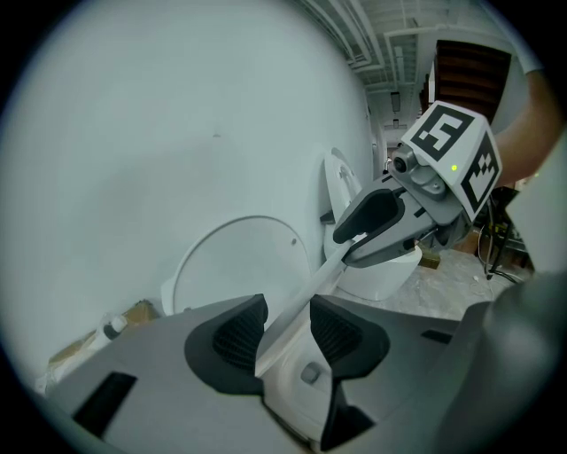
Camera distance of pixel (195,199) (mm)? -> 348 millimeters.
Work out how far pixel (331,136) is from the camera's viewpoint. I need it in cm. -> 88.2 centimeters, roughly.
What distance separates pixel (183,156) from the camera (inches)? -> Somewhere near 11.7 inches.
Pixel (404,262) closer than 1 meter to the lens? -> yes
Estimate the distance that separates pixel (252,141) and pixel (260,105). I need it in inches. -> roughly 6.9 inches
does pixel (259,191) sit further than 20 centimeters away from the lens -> yes
